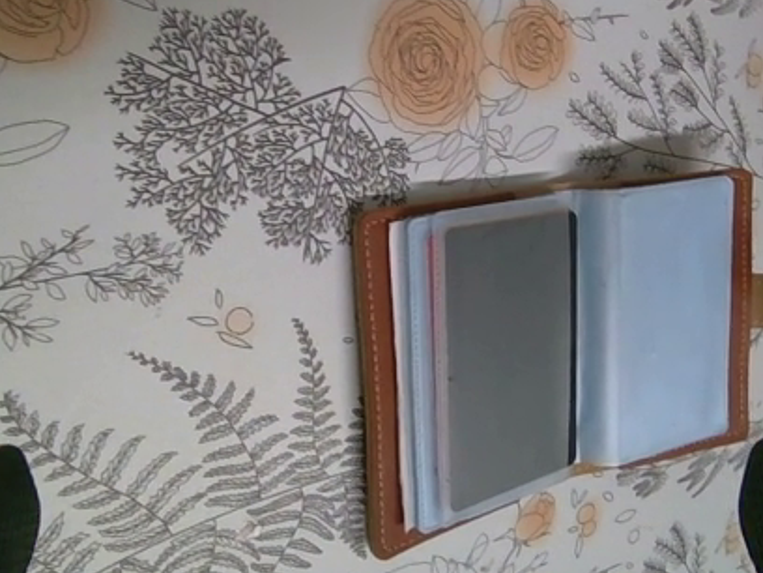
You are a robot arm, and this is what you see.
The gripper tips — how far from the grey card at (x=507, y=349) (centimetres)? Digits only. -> 13
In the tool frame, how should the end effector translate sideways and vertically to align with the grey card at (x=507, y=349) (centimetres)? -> 4 right, then 6 down
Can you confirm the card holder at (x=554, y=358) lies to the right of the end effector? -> yep
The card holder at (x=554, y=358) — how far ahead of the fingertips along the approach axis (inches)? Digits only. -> 5
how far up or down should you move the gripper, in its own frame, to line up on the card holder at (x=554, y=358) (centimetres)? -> 7 down
